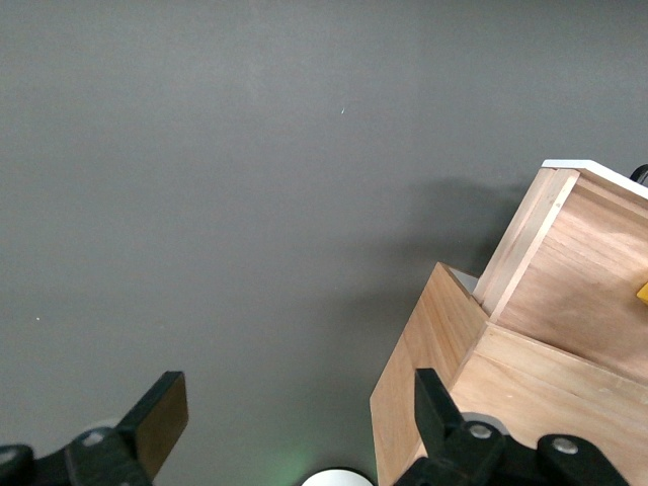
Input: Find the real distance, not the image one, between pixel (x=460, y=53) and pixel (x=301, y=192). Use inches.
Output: ~10.9 in
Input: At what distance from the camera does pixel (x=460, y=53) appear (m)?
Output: 0.500 m from the camera.
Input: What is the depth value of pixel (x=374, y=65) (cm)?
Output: Its depth is about 50.8 cm.
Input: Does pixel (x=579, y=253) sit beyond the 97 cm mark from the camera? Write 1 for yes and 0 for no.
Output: 0
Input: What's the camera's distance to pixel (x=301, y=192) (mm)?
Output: 558 mm or so.
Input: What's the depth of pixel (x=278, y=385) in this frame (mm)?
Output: 649 mm, roughly.
